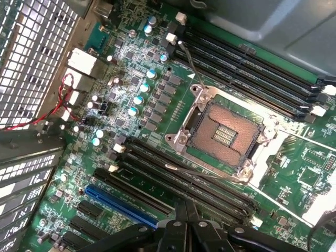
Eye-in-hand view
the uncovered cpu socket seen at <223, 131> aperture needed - 60 millimetres
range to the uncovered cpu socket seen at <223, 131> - 207 millimetres
